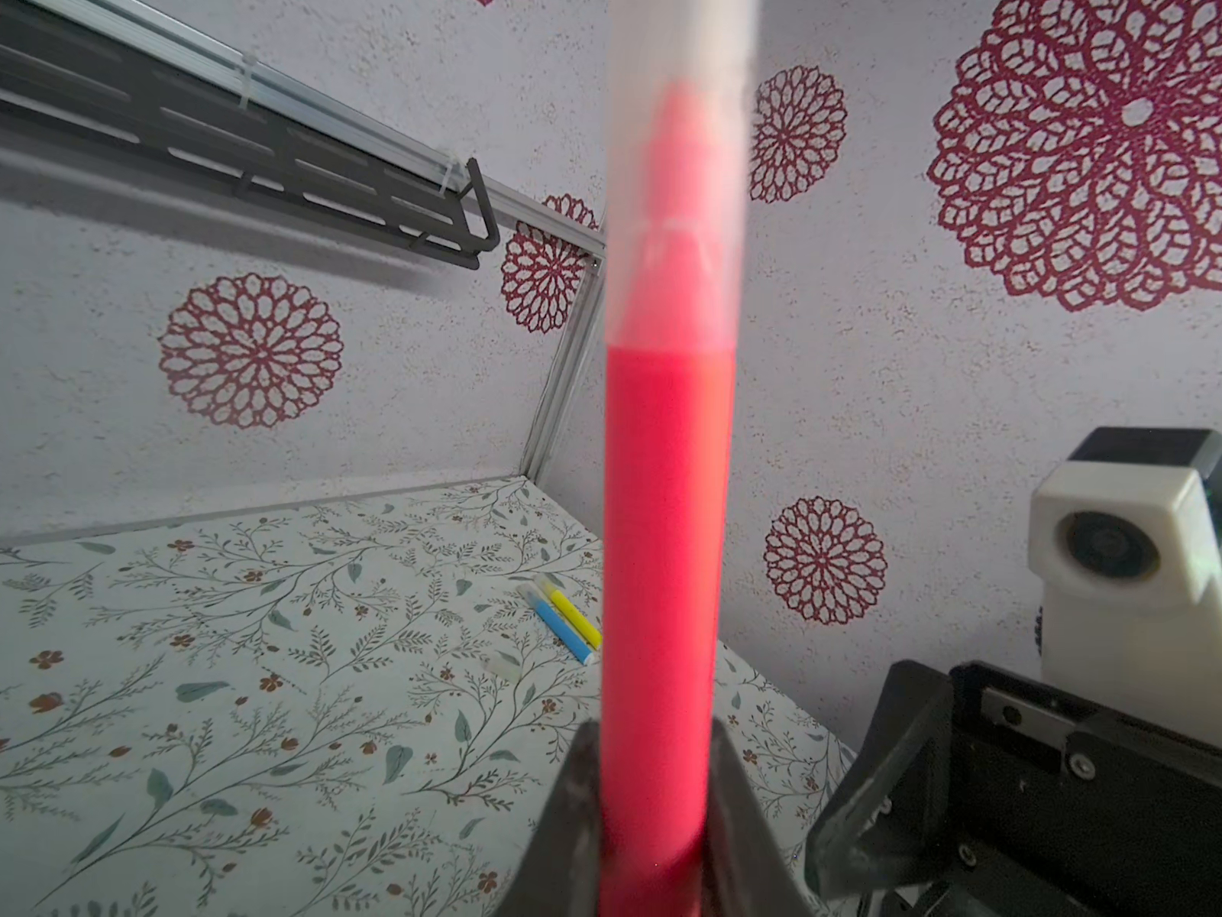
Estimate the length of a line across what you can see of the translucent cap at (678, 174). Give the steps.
Physical size ≈ 1.4 cm
Opposite edges: (607, 173), (745, 175)
Apparent size = √((745 - 607)² + (175 - 173)²) = 138 px
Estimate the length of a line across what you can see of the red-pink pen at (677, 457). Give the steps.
Physical size ≈ 1.5 cm
Opposite edges: (604, 453), (729, 461)
Apparent size = √((729 - 604)² + (461 - 453)²) = 125 px
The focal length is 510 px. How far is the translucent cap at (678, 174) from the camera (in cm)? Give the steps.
Depth = focal length × physical size / apparent size = 510 × 1.4 / 138 = 5.2 cm
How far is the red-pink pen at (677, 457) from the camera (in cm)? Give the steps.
Depth = focal length × physical size / apparent size = 510 × 1.5 / 125 = 6.1 cm
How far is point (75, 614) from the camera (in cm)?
41.4
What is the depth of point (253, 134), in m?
0.435
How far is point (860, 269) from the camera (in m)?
0.665
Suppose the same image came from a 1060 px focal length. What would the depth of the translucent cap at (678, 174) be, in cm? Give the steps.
Depth = focal length × physical size / apparent size = 1060 × 1.4 / 138 = 10.8 cm
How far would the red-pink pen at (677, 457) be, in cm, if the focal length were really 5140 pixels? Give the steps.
Depth = focal length × physical size / apparent size = 5140 × 1.5 / 125 = 61.7 cm
